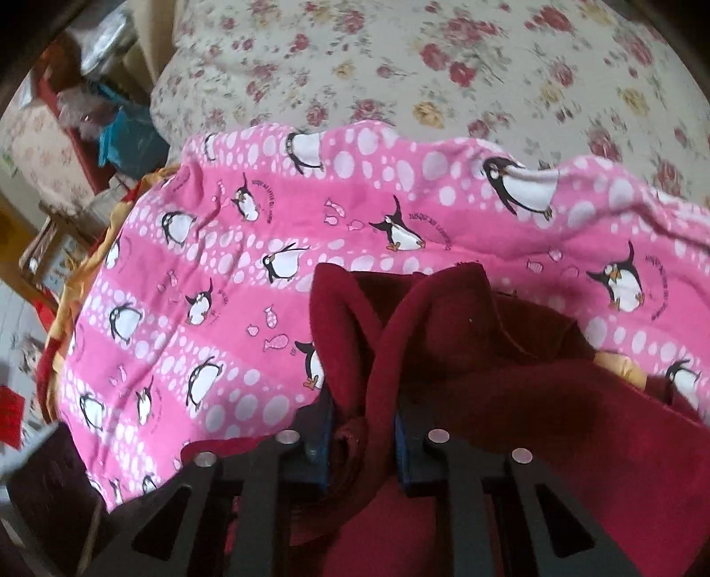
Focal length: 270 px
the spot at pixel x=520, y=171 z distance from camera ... 12.4cm.
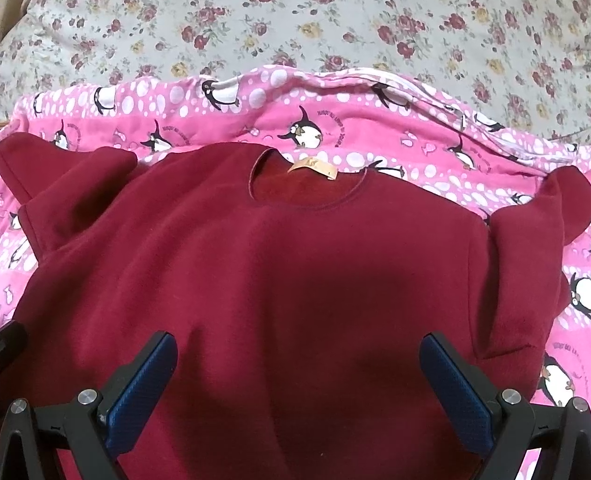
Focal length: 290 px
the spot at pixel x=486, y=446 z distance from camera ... 5.2cm.
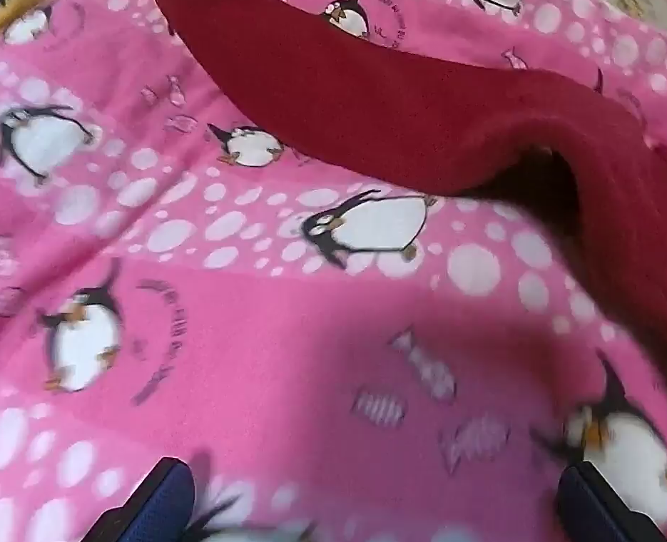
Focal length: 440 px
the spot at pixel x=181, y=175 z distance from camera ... 21.2cm.
